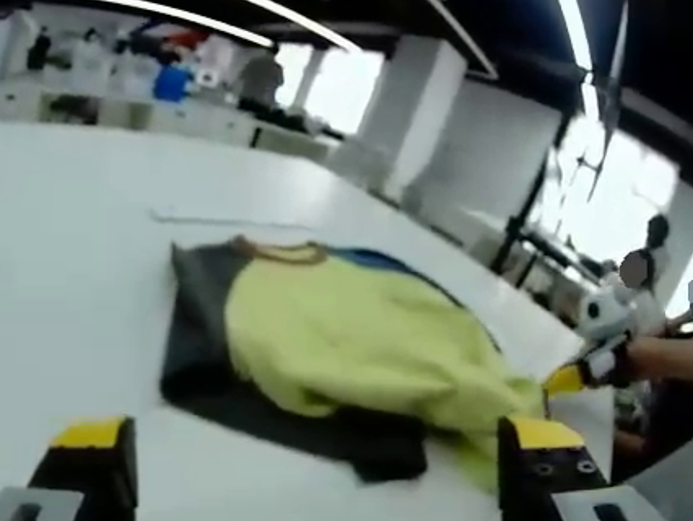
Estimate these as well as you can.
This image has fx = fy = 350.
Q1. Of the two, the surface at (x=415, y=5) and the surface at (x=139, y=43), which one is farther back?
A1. surface at (x=139, y=43)

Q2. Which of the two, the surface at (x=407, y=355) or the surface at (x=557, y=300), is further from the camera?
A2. surface at (x=557, y=300)

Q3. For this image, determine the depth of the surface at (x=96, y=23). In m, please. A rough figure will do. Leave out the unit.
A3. 3.6

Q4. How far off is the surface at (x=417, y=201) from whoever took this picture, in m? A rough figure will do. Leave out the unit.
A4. 4.1

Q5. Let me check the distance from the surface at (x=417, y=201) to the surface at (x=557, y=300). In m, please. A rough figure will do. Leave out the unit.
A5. 2.5

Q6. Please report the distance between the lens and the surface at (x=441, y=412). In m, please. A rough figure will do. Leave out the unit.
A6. 0.2

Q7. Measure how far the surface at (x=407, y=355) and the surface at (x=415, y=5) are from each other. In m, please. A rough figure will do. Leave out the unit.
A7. 4.3

